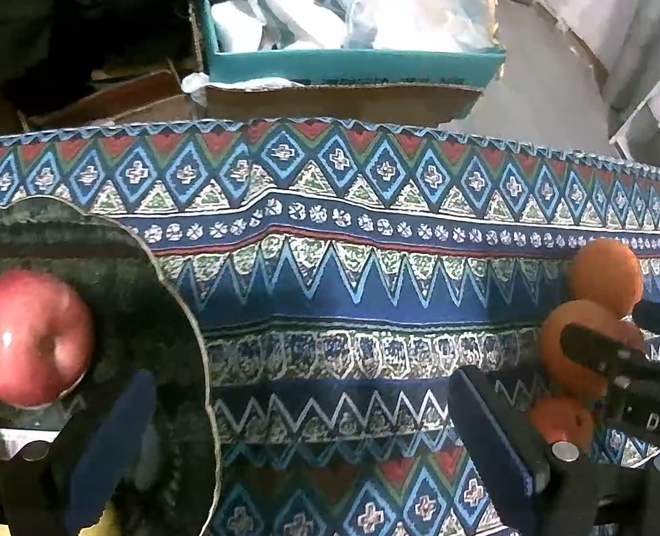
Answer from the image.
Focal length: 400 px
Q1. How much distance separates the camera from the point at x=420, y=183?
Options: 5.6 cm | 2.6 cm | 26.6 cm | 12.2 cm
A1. 26.6 cm

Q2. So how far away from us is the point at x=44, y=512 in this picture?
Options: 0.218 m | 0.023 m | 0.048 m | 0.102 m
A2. 0.048 m

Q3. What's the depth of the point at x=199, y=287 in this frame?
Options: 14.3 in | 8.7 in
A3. 8.7 in

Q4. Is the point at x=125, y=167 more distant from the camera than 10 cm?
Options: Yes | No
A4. Yes

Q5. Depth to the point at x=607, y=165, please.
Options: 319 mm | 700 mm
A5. 319 mm

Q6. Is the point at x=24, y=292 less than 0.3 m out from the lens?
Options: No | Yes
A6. Yes

